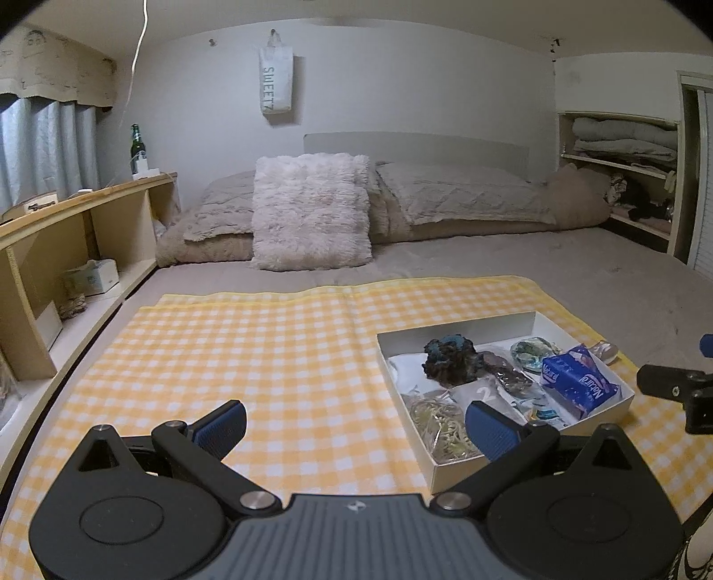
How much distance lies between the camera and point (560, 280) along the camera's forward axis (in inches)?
32.11

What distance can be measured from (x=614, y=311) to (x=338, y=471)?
29.66 inches

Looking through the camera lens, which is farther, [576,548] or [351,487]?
[351,487]

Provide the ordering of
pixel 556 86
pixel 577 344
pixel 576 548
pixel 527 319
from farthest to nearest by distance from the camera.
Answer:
pixel 556 86 → pixel 527 319 → pixel 577 344 → pixel 576 548

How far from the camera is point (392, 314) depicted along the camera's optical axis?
690 mm

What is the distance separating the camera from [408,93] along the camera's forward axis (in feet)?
3.955

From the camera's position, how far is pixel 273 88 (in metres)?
1.018

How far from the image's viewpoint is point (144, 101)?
965 millimetres

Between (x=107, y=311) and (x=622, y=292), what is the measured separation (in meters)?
1.371

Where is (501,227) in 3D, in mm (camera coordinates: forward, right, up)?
(1182, 576, 386)

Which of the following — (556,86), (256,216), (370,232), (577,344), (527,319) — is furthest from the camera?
(556,86)

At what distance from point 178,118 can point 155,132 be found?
0.393 ft

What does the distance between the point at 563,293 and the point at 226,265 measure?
39.03 inches

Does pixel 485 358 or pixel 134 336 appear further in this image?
pixel 134 336

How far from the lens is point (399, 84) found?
1178mm

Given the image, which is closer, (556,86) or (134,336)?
(134,336)

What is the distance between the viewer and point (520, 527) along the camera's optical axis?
48 millimetres

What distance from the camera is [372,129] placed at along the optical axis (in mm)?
1267

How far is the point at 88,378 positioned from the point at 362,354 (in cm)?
50.1

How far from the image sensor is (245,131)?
116.4cm

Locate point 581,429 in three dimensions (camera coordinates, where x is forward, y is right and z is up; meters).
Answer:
(0.310, 0.264, -0.121)

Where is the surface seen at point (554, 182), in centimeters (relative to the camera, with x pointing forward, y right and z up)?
(137.6, 102.5, 73.7)

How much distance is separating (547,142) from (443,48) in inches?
30.51
